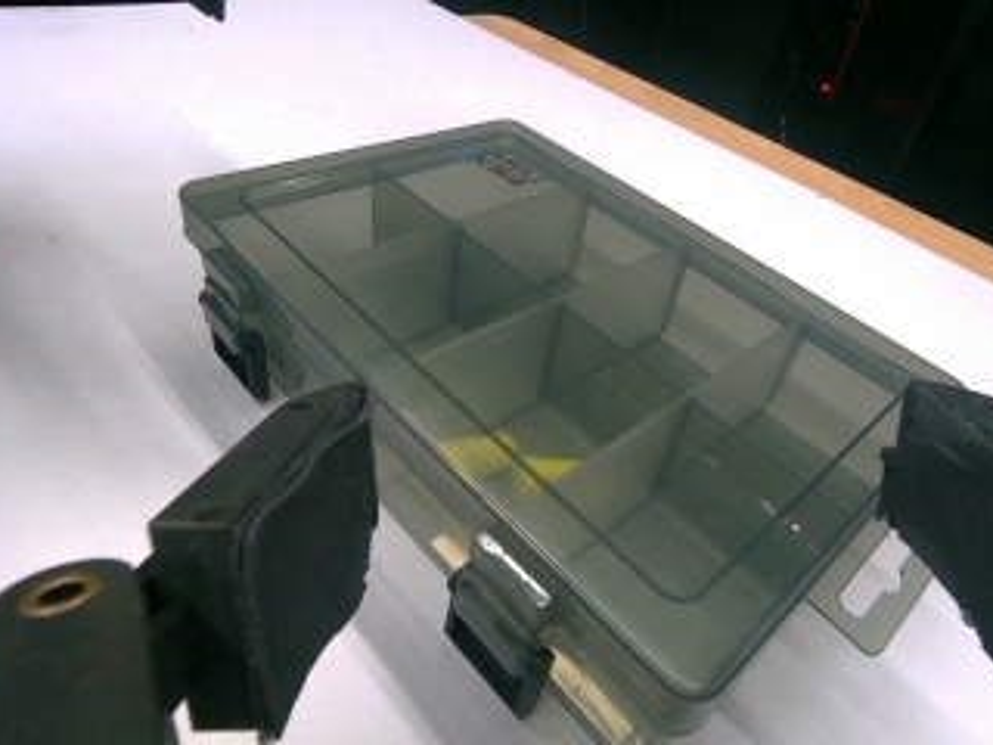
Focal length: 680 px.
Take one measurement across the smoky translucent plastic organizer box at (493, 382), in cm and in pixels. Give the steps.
True size ≈ 21.7 cm
Endpoints: (183, 192), (892, 627)
Size in pixels = √((892 − 183)² + (627 − 192)²) = 832 px
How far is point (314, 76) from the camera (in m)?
0.402
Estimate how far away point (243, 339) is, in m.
0.182
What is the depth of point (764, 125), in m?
1.643
